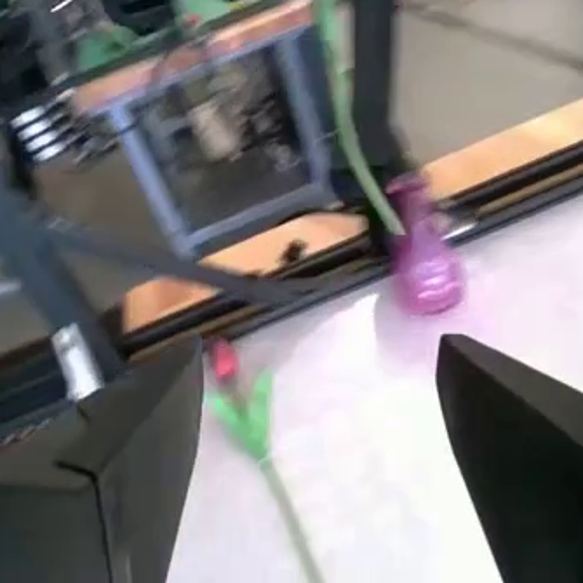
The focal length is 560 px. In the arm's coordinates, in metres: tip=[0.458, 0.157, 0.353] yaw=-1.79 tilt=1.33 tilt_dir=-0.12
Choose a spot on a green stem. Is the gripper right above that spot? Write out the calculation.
Green stem: at (296, 531)
Spot straight below the gripper: below the image
Error right in the image ≈ -0.121 m
Error up in the image ≈ 0.166 m
Image right, in the arm's axes = (cos(yaw), sin(yaw)) = (cos(-1.79), sin(-1.79)) = (-0.217, -0.976)
Image up, in the arm's axes = (-sin(yaw), cos(yaw)) = (0.976, -0.217)
Move = error right × image right + error up × image up = -0.121 × (-0.217, -0.976) + 0.166 × (0.976, -0.217) = (0.188, 0.082) m
Target = tip + move = (0.458, 0.157) + (0.188, 0.082) = (0.646, 0.239) m
Distance to move = √(0.188² + 0.082²) = 0.205 m
Lined up (within 0.02 m)? 0.205 ≥ 0.02, so no
